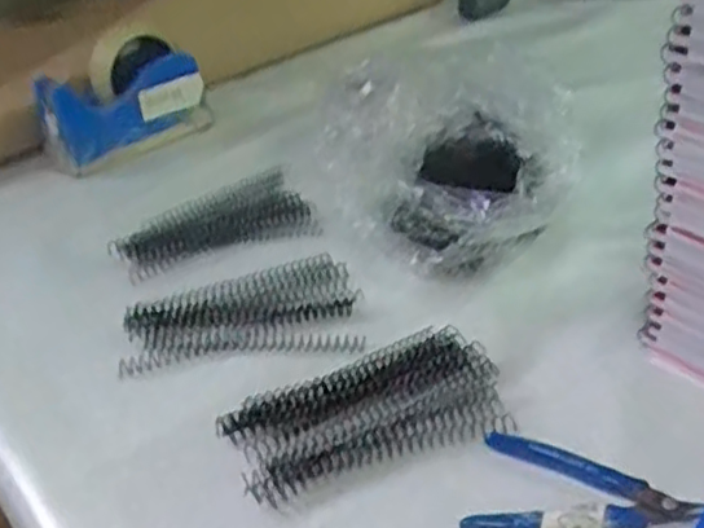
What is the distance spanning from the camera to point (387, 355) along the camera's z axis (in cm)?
53.7

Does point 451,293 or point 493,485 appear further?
point 451,293

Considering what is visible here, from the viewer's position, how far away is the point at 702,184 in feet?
1.525

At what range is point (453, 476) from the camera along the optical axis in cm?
46.4

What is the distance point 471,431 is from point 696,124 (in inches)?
8.59

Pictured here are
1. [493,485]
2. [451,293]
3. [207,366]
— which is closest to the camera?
[493,485]

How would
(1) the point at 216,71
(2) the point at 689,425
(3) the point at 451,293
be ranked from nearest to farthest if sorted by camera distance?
(2) the point at 689,425 < (3) the point at 451,293 < (1) the point at 216,71

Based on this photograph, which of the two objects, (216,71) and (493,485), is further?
(216,71)

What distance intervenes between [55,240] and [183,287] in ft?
0.663

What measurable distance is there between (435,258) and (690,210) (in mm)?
181

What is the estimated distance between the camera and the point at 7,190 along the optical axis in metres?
0.755

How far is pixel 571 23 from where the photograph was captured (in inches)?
43.18

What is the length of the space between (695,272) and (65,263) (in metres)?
0.540

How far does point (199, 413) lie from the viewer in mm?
509

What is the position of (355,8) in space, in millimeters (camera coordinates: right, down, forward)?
(5, -355, 1148)

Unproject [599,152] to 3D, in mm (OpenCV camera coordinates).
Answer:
(239, -108, 784)

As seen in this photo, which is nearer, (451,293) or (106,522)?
(106,522)

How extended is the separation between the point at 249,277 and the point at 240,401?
0.454ft

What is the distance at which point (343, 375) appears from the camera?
0.523 meters

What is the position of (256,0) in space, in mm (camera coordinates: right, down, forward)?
(-115, -319, 1007)

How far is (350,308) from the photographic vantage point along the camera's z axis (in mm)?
601

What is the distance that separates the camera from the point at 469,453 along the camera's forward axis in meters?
0.478

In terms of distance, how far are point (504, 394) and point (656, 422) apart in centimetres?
9.7
